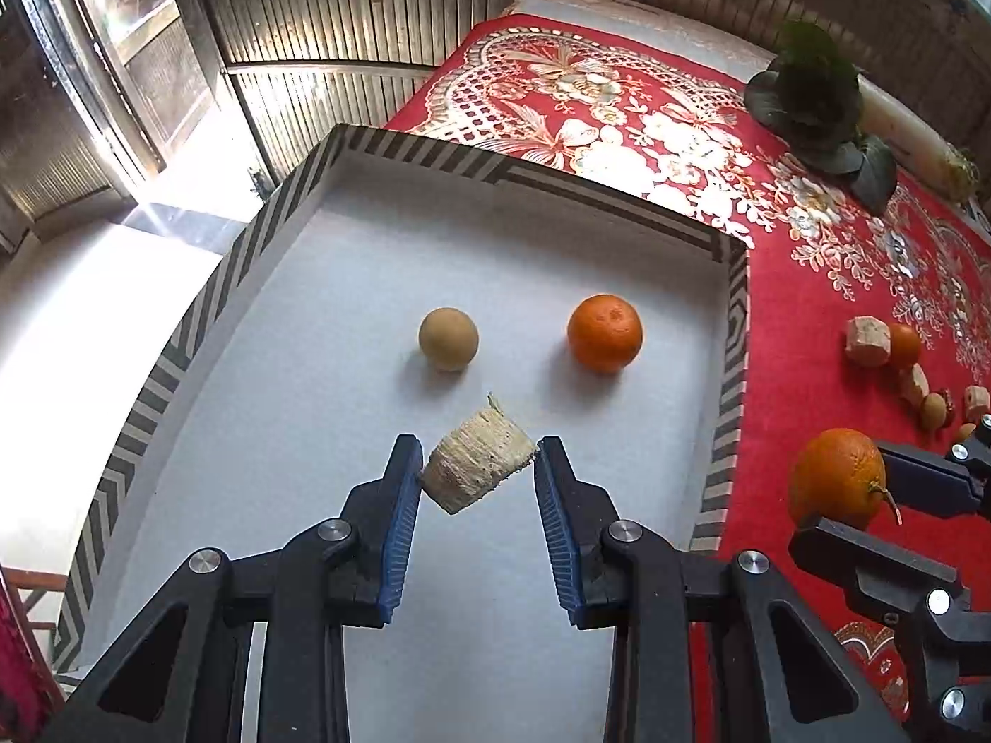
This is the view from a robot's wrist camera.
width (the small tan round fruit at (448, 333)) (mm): 25
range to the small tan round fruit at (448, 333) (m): 0.170
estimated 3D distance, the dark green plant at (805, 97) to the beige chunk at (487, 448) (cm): 40.2
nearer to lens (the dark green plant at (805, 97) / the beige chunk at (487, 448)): beige chunk
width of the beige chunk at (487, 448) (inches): 0.7
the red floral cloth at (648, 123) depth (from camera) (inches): 10.5
